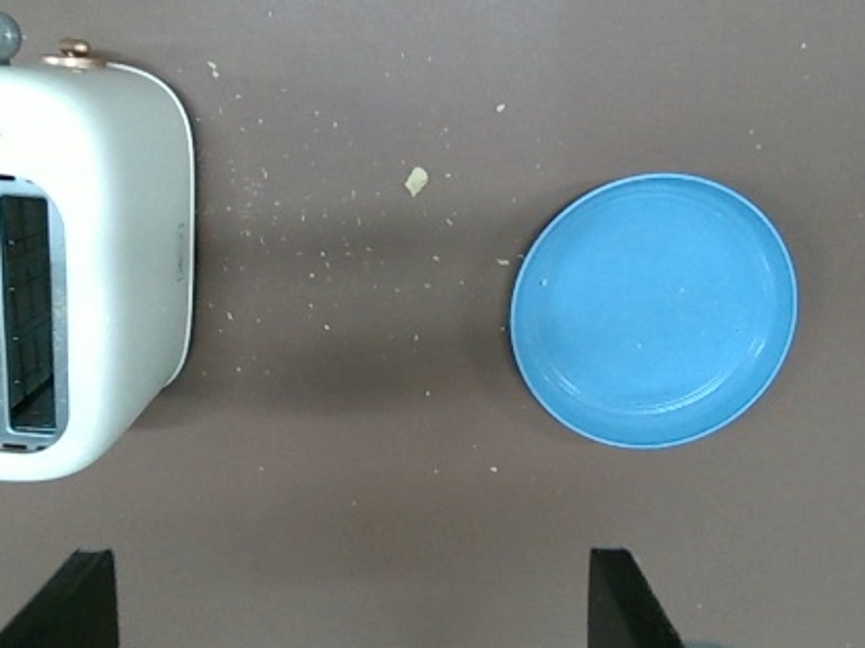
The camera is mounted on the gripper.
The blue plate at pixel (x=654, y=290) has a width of 19.6 centimetres.
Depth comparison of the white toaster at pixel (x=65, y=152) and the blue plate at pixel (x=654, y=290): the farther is the blue plate.
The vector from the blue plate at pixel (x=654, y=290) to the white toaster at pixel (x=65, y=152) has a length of 39.1 centimetres.
